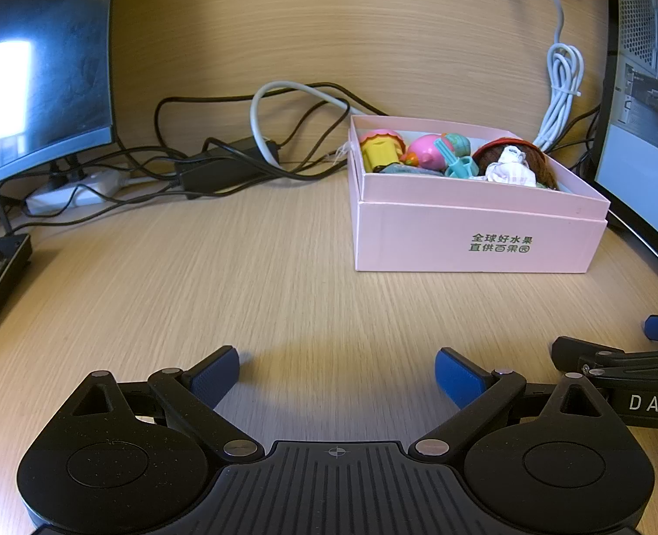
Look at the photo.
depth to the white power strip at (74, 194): 329 millimeters
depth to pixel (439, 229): 195 millimeters
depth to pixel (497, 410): 70 millimeters
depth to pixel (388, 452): 60 millimeters
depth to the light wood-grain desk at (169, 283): 210 millimeters
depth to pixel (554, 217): 184 millimeters
